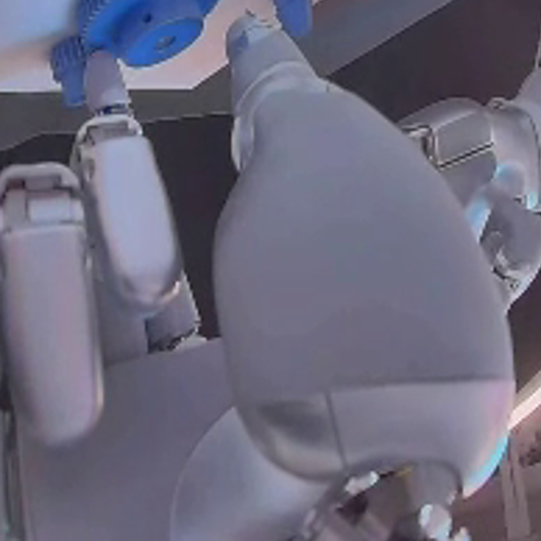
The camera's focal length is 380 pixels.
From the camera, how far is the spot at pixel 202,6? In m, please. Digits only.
0.128
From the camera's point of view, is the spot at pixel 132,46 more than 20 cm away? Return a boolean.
false
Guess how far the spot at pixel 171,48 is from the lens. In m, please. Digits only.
0.138
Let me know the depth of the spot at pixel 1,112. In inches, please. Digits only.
6.2
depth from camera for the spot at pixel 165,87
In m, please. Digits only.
0.255
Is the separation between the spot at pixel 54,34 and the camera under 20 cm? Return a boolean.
true
